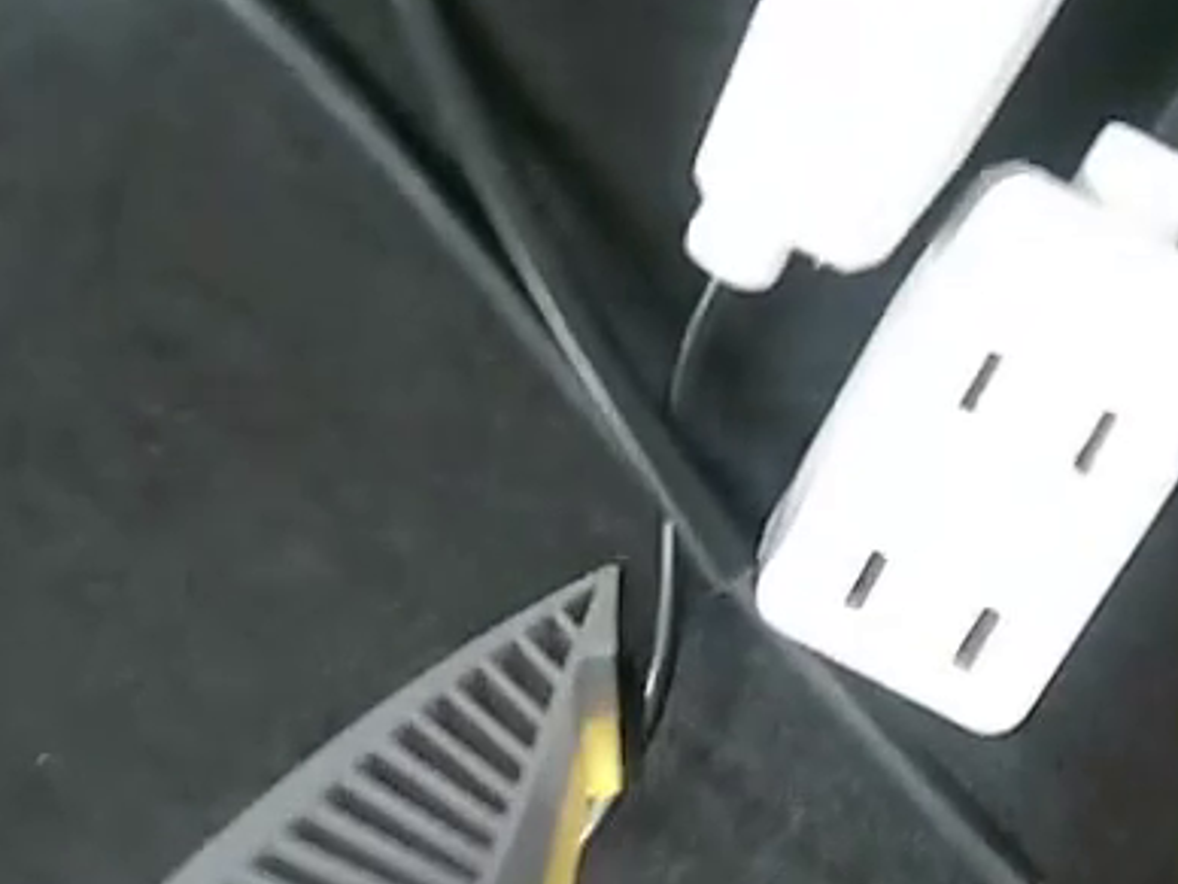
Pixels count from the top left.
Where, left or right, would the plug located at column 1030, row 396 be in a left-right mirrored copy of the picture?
Left.
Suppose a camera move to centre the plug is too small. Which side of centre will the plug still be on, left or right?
Right.
